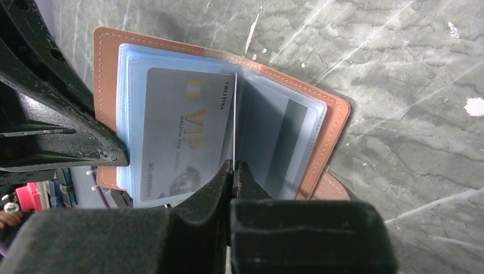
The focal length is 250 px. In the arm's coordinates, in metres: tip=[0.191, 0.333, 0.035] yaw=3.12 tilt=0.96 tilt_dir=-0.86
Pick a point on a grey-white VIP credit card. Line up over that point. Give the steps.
Grey-white VIP credit card: pixel (189, 95)
Going straight down, the gripper lands at: (259, 159)
Gap right in the picture ≈ -0.024 m
Gap up in the picture ≈ 0.041 m
Picture right, in the arm's axes = (cos(yaw), sin(yaw)) = (cos(3.12), sin(3.12)) = (-1.000, 0.022)
Picture up, in the arm's axes = (-sin(yaw), cos(yaw)) = (-0.022, -1.000)
Move = gap right × picture right + gap up × picture up = -0.024 × (-1.000, 0.022) + 0.041 × (-0.022, -1.000) = (0.023, -0.042) m
New position = tip + move = (0.191, 0.333) + (0.023, -0.042) = (0.214, 0.291) m
Distance to move = √(0.023² + (-0.042)²) = 0.048 m
Lined up already (within 0.02 m)? 0.048 ≥ 0.02, so no
